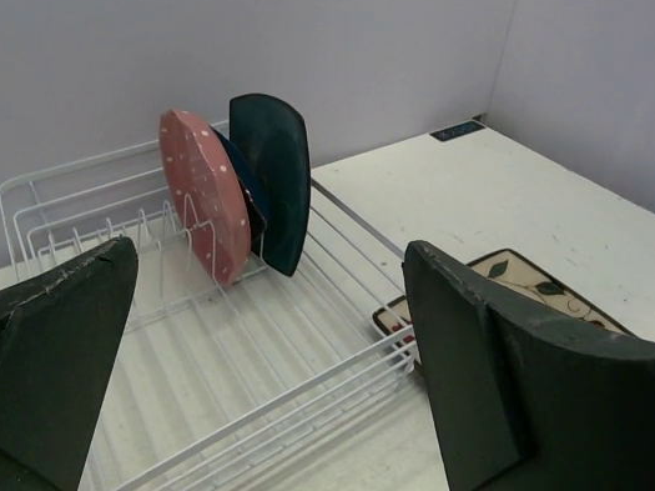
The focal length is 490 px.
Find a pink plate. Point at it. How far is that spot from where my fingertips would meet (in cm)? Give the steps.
Where the fingertips would meet: at (267, 251), depth ≈ 14.9 cm
Pink plate: at (201, 178), depth ≈ 47.6 cm
Ahead = object depth − fingertip depth = 47.6 − 14.9 = 32.7 cm
Right of the fingertips ≈ -7.6 cm
Down from the fingertips ≈ -3.4 cm
Distance = √(ahead² + right² + down²) = √(32.7² + (-7.6)² + (-3.4)²) = 33.7 cm
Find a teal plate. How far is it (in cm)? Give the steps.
Position in the image: (267, 129)
Opposite edges: (263, 95), (284, 273)
Span in pixels = √((284 − 263)² + (273 − 95)²) = 179 px
Actual span ≈ 19.0 cm
Distance = focal length × actual span ÷ span in pixels = 490 × 19.0 ÷ 179 = 52.0 cm
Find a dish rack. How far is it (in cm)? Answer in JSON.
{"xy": [228, 377], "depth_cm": 46.0}
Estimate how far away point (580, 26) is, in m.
0.731
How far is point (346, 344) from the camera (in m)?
0.492
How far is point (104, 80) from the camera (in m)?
0.544
